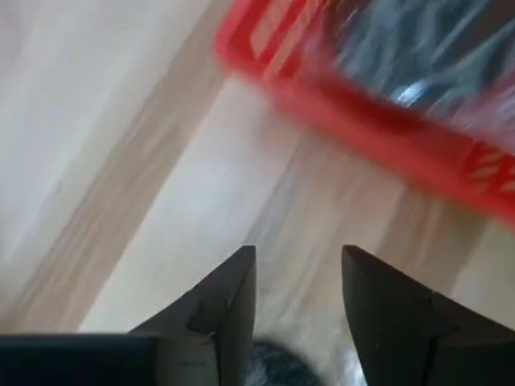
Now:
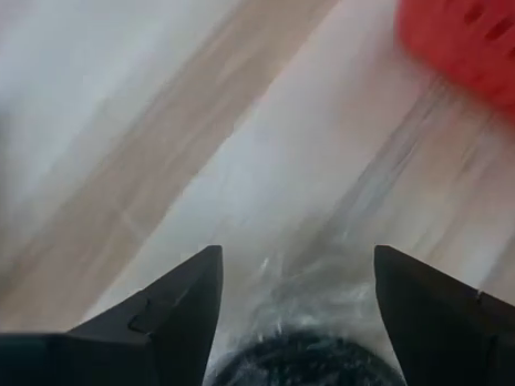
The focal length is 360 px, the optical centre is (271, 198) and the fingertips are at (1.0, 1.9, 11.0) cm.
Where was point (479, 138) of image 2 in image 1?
[346, 171]
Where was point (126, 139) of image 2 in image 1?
[80, 208]
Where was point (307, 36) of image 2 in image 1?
[208, 110]
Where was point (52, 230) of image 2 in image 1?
[30, 287]
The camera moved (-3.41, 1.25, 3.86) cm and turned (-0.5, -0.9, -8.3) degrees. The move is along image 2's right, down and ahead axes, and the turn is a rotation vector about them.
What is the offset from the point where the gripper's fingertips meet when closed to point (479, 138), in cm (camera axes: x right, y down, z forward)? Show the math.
Same point in image 1: (346, 171)
Lens distortion: small
With the camera's turn undone = (346, 171) rotated by (0.5, 0.9, 8.3) degrees = (355, 179)
Shift in x = 355 - 479 = -124 px
Pixels from centre = 355 - 271 = 84 px
Depth = (focal length * move right - pixels from centre * move ahead) / shift = (360 * (-3.41) - 84 * 3.86) / (-124) = (-1227.6 - 324.24) / (-124) = -1551.84 / (-124) = 12.5 cm
Right of the camera = (x - centre x) * depth / focal length = (479 - 271) * 12.5 / 360 = 7.2 cm
Down from the camera = (y - centre y) * depth / focal length = (138 - 198) * 12.5 / 360 = -2.1 cm
From the fingertips = (right, down, depth) - fingertips = (7.2, -2.1, 12.5) - (1.0, 1.9, 11.0) = (6.2, -4.0, 1.5) cm
Between the fingers? no
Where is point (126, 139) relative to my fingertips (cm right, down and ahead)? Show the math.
Same point in image 1: (80, 208)
Lens distortion: small
With the camera's turn undone = (80, 208) rotated by (0.5, 0.9, 8.3) degrees = (88, 178)
Shift in y = 178 - 139 = 39 px
Pixels from centre = 178 - 198 = -20 px
Depth = (focal length * move down - pixels from centre * move ahead) / shift = (360 * 1.25 - (-20) * 3.86) / 39 = (450 - (-77.2)) / 39 = 527.2 / 39 = 13.5 cm
Right of the camera = (x - centre x) * depth / focal length = (126 - 271) * 13.5 / 360 = -5.4 cm
Down from the camera = (y - centre y) * depth / focal length = (139 - 198) * 13.5 / 360 = -2.2 cm
From the fingertips = (right, down, depth) - fingertips = (-5.4, -2.2, 13.5) - (1.0, 1.9, 11.0) = (-6.4, -4.1, 2.5) cm
Between the fingers? no
